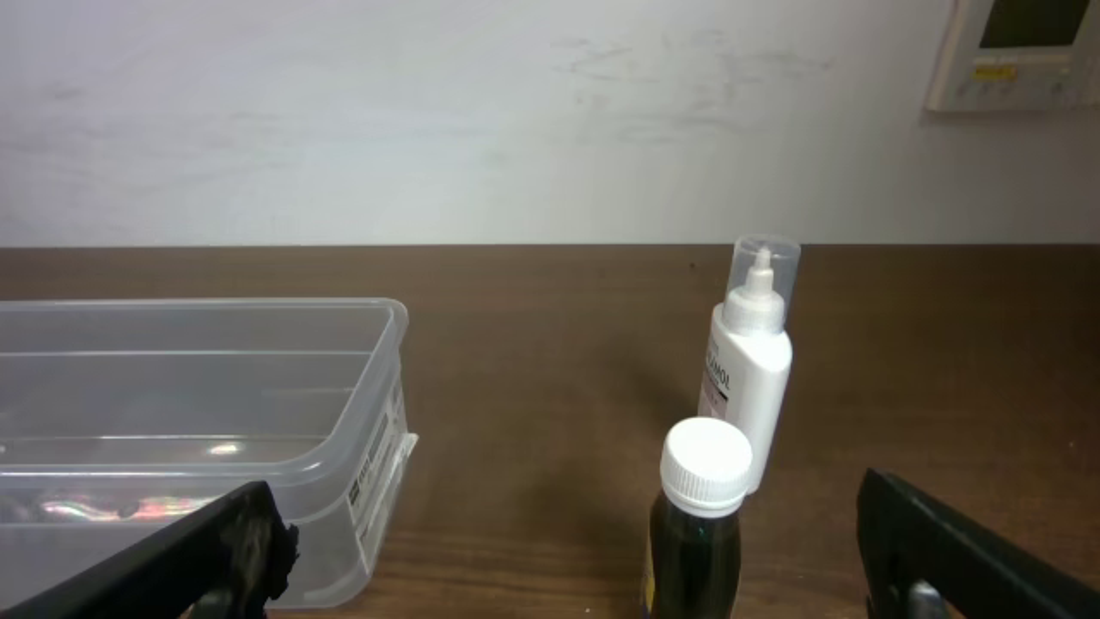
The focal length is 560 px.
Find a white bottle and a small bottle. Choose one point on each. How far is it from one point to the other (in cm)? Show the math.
White bottle: pixel (750, 351), depth ≈ 26.7 cm
Small bottle: pixel (693, 551), depth ≈ 19.3 cm
Offset across the image ≈ 7.9 cm
Depth offset = 26.7 - 19.3 = 7.4 cm
Total distance = √(offset across the image² + depth offset²) = √(7.9² + 7.4²) = 10.8 cm
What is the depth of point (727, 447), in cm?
19.1
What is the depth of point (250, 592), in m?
0.083
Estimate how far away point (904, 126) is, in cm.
54.7
